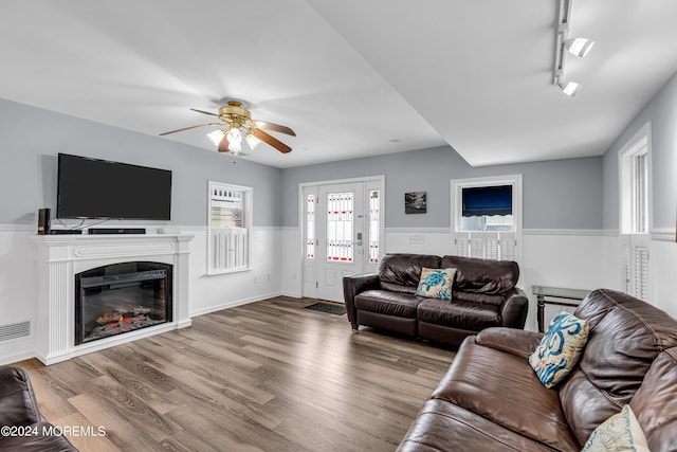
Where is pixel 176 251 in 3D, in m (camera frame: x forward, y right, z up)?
(4.09, -2.10, -0.33)

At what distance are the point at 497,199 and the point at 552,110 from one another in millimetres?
2105

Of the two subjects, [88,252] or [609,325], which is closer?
[609,325]

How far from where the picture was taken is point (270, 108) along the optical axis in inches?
124

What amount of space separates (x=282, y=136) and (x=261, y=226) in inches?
83.2

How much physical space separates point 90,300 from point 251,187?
9.18ft

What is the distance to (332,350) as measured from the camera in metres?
3.35

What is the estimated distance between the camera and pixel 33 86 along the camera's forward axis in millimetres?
2736

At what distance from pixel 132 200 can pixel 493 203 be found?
467cm

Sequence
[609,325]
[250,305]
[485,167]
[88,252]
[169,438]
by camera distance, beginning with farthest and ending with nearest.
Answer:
[250,305]
[485,167]
[88,252]
[169,438]
[609,325]

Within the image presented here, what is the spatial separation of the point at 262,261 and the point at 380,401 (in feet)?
12.7

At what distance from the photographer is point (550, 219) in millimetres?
4023

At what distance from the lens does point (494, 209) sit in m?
4.38

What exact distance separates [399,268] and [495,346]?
2.12 meters

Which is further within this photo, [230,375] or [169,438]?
[230,375]

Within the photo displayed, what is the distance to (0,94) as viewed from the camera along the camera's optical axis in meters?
2.92

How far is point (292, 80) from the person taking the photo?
2.56m

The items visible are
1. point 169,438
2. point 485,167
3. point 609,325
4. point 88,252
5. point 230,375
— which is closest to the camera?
point 609,325

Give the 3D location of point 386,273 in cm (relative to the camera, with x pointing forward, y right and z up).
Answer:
(440, 67, -66)

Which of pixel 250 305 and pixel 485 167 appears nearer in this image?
pixel 485 167

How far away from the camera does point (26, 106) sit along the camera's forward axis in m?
3.16

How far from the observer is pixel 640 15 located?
1.35 metres

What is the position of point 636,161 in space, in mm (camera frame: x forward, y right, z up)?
(2961, 2785, 604)
